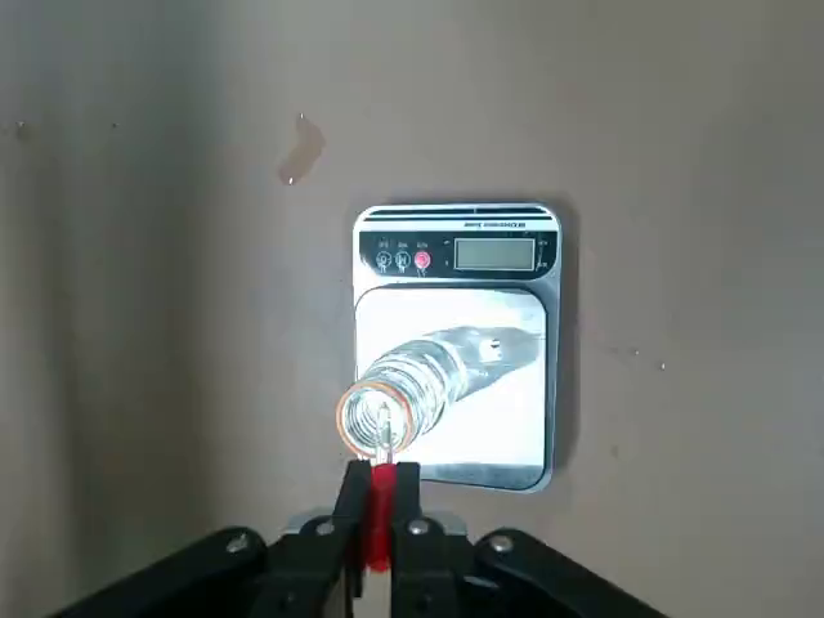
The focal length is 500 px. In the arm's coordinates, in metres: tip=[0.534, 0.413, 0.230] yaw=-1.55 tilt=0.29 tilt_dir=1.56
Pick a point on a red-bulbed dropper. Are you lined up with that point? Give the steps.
Red-bulbed dropper: at (380, 509)
Going straight down, the gripper lands at: (483, 360)
Gap right in the picture ≈ 0.006 m (as if seen from straight overhead; perspective puts the point's pixel left of the landing spot)
Gap up in the picture ≈ 0.005 m (as if seen from straight overhead; perspective puts the point's pixel below the landing spot)
Picture right, in the arm's axes = (cos(yaw), sin(yaw)) = (cos(-1.55), sin(-1.55)) = (0.021, -1.000)
Picture up, in the arm's axes = (-sin(yaw), cos(yaw)) = (1.000, 0.021)
Move = gap right × picture right + gap up × picture up = 0.006 × (0.021, -1.000) + 0.005 × (1.000, 0.021) = (0.005, -0.006) m
New position = tip + move = (0.534, 0.413) + (0.005, -0.006) = (0.539, 0.407) m
Distance to move = √(0.005² + (-0.006)²) = 0.008 m
Lined up (within 0.02 m)? 0.008 < 0.02, so yes
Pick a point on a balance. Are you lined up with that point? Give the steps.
Balance: at (496, 252)
Going straight down, the gripper lands at: (483, 360)
Gap right in the picture ≈ 0.007 m
Gap up in the picture ≈ 0.074 m
Picture right, in the arm's axes = (cos(yaw), sin(yaw)) = (cos(-1.55), sin(-1.55)) = (0.021, -1.000)
Picture up, in the arm's axes = (-sin(yaw), cos(yaw)) = (1.000, 0.021)
Move = gap right × picture right + gap up × picture up = 0.007 × (0.021, -1.000) + 0.074 × (1.000, 0.021) = (0.074, -0.005) m
New position = tip + move = (0.534, 0.413) + (0.074, -0.005) = (0.608, 0.408) m
Distance to move = √(0.074² + (-0.005)²) = 0.074 m
Lined up (within 0.02 m)? 0.074 ≥ 0.02, so no
